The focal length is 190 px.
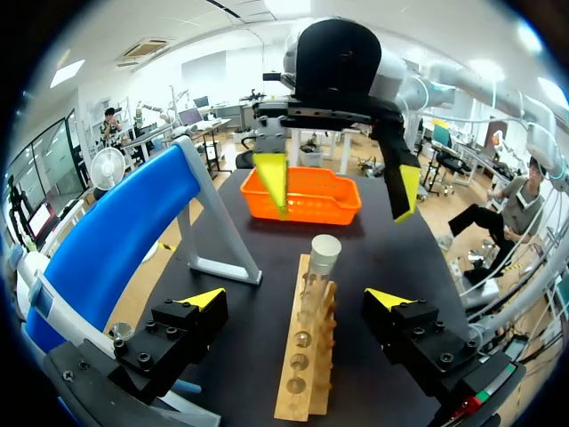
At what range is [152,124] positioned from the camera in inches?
91.28

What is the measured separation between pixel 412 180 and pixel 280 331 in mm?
286

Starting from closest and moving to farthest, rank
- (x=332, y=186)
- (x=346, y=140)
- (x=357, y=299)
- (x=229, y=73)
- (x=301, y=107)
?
(x=301, y=107) < (x=357, y=299) < (x=332, y=186) < (x=346, y=140) < (x=229, y=73)

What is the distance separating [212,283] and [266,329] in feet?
0.473

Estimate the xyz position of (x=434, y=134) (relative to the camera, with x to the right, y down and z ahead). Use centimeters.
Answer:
(189.2, -118.0, 180.4)

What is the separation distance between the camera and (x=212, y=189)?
229 millimetres

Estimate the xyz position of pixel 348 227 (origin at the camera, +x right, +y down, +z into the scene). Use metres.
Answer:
(0.141, 0.012, 0.473)

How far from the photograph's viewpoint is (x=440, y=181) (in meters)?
2.404

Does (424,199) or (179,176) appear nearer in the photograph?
(179,176)

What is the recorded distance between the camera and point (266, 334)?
27.0cm

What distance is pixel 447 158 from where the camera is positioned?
6.489ft

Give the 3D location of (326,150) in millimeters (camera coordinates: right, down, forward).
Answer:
(594, -1278, 3158)

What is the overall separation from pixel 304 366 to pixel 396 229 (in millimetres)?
434

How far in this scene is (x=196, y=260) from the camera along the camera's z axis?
354 millimetres

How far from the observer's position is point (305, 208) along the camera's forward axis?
0.447 m

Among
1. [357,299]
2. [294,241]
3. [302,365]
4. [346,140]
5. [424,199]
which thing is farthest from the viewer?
[424,199]

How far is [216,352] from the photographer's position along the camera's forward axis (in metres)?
0.237

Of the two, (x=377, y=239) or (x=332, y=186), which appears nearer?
(x=377, y=239)

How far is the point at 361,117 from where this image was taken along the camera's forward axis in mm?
139

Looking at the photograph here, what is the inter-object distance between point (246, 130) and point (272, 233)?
12.265ft

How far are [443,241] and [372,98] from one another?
6.083ft

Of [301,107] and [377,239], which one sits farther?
[377,239]

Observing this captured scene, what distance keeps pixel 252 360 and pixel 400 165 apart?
0.317 m
